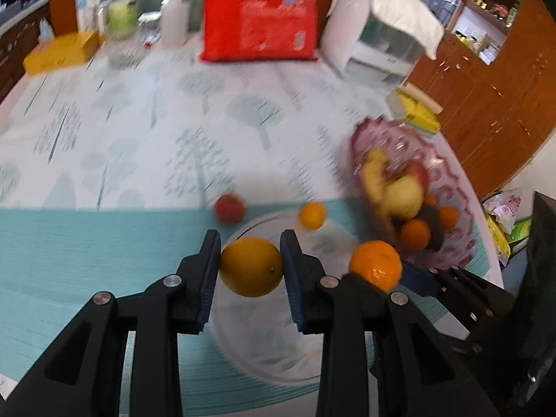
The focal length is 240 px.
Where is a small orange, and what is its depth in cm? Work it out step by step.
Pixel: (311, 215)
Endpoints: (312, 201), (312, 230)
Size in the image = 230 − 201 = 29 px
Physical size ≈ 3.3 cm
Distance from the camera = focal length × physical size / size in the image = 240 × 3.3 / 29 = 27.3 cm
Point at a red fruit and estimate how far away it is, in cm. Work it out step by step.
Pixel: (230, 209)
Endpoints: (216, 202), (243, 218)
Size in the image = √((243 − 216)² + (218 − 202)²) = 31 px
Physical size ≈ 3.3 cm
Distance from the camera = focal length × physical size / size in the image = 240 × 3.3 / 31 = 25.5 cm
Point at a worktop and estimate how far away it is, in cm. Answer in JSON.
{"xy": [94, 155], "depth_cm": 27.0}
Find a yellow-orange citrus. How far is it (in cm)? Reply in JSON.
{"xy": [251, 267], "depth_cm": 9.8}
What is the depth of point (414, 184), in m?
0.251
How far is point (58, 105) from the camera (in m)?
0.309
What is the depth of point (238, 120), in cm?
35.7
